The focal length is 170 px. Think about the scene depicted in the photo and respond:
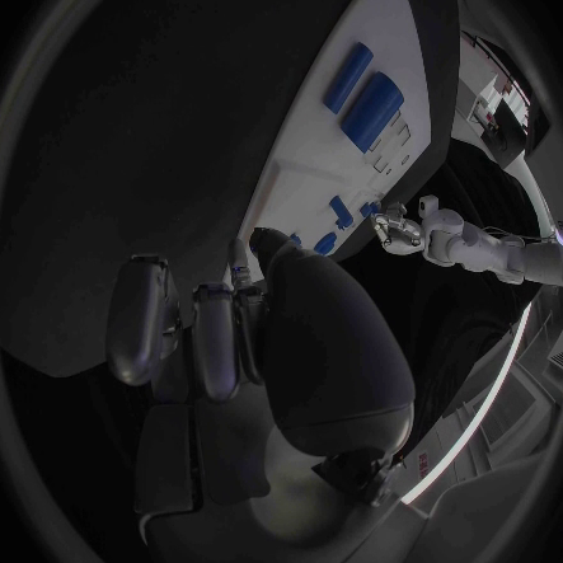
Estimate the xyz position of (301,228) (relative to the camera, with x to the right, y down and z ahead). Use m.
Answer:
(0.028, -0.059, 0.233)

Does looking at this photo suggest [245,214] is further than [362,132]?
Yes

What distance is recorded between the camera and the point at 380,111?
9.8 centimetres

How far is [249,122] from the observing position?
93mm

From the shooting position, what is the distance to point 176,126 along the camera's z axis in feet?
0.225

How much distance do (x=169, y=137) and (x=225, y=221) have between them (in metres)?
0.086

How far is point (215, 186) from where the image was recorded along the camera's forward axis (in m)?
0.118

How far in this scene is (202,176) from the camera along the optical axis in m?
0.105

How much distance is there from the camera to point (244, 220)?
16.6 cm

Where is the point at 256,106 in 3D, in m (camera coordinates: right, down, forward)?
(-0.016, -0.088, 0.086)

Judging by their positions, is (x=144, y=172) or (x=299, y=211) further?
(x=299, y=211)

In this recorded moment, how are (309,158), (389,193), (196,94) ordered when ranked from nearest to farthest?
(196,94) < (309,158) < (389,193)

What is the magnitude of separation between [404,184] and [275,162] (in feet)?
1.543

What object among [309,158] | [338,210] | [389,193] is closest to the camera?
[309,158]

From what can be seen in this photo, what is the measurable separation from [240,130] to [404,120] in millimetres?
205

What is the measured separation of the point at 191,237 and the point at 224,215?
3.4 cm

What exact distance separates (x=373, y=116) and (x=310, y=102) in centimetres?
5.5

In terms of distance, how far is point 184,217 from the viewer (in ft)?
0.399

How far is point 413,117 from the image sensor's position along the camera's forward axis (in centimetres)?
15.0

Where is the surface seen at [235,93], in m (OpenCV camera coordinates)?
(-0.026, -0.085, 0.073)

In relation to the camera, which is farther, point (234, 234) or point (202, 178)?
point (234, 234)

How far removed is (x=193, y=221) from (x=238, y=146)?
6.2 centimetres

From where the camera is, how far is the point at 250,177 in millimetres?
132
